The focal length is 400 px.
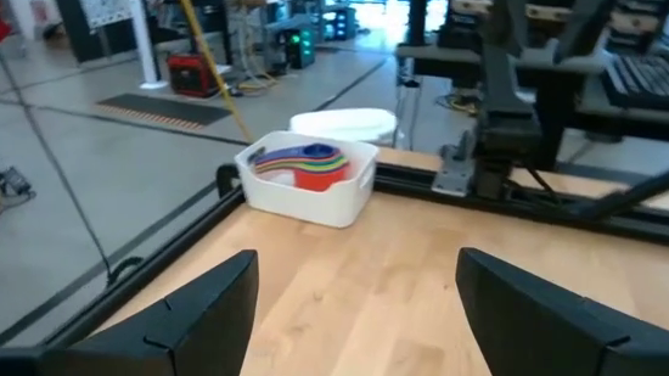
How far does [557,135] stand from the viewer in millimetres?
895

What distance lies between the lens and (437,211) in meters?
0.62

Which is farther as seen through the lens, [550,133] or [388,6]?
[388,6]

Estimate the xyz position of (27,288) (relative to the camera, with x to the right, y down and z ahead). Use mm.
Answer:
(-1320, 434, 1622)

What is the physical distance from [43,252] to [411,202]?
1.97 m

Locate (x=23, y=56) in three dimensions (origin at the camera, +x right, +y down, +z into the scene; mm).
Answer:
(-3909, -1652, 4845)

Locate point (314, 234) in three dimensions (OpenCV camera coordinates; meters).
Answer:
(-0.029, 0.067, 0.564)

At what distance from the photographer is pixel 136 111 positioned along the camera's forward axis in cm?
362.4

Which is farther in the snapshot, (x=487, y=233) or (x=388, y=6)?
(x=388, y=6)

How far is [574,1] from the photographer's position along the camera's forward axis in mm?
362

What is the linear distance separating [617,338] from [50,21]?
6.52 metres

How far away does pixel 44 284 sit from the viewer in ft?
5.42

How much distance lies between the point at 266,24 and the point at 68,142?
101.14 inches

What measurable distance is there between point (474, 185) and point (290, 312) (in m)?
0.36

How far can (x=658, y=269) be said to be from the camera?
0.50 m

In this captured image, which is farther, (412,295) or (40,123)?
(40,123)

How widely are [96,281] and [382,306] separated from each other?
5.467ft

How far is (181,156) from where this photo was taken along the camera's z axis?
277.8 centimetres

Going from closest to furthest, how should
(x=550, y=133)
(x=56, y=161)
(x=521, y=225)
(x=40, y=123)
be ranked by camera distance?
(x=521, y=225), (x=550, y=133), (x=56, y=161), (x=40, y=123)

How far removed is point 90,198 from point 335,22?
13.145 feet

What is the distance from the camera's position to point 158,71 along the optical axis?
14.607 feet

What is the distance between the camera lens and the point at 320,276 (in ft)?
1.59

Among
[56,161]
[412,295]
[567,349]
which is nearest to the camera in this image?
[567,349]
